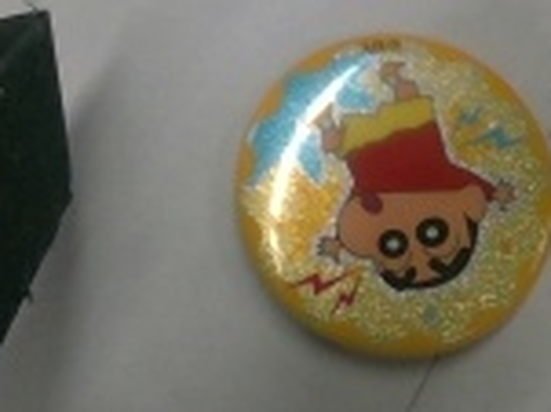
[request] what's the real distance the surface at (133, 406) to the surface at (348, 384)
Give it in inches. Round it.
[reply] ~1 inch
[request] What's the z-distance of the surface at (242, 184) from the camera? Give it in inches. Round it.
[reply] ~4 inches
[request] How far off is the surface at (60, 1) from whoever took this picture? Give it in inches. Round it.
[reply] ~4 inches
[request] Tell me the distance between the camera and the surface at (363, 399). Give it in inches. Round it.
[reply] ~4 inches
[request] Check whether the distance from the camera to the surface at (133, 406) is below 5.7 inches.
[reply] yes
